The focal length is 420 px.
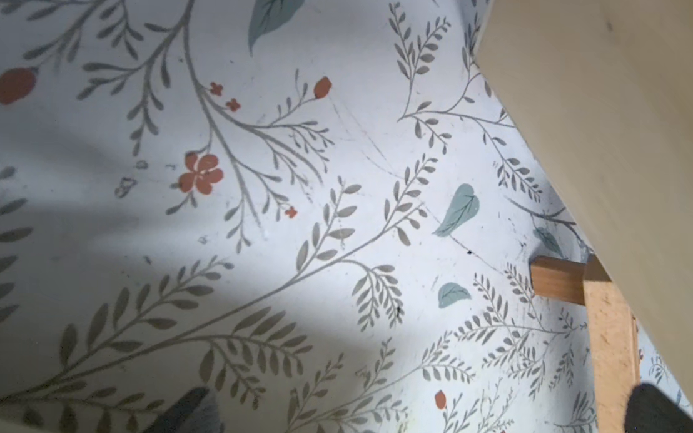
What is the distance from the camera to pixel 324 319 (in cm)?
17.2

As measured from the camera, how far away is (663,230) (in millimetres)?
121

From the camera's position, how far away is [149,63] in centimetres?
13.1

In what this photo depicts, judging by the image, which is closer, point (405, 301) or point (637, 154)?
point (637, 154)

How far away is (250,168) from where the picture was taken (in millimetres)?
150

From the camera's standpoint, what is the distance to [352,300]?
0.583 ft

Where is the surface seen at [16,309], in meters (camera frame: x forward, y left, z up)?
(0.126, 0.082, -0.021)

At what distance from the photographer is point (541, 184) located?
23.2 cm

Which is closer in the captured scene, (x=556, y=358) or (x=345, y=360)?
(x=345, y=360)

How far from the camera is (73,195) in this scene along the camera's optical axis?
0.419ft

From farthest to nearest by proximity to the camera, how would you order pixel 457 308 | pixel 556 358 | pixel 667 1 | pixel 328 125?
pixel 556 358, pixel 457 308, pixel 328 125, pixel 667 1

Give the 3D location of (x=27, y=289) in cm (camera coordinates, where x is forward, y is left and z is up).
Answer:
(12.7, 8.0, -1.6)

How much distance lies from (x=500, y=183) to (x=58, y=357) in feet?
0.608

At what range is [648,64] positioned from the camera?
9.7 cm

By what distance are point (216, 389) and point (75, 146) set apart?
0.082 m

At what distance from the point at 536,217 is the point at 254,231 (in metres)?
0.163

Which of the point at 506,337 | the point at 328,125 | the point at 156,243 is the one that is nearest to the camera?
the point at 156,243

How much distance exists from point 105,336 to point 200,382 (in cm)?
3.2

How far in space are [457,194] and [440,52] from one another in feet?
0.210

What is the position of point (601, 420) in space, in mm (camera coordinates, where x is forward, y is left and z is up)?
(198, -125, -93)

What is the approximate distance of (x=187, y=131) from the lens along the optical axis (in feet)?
0.455

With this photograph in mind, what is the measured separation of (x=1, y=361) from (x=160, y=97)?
74mm
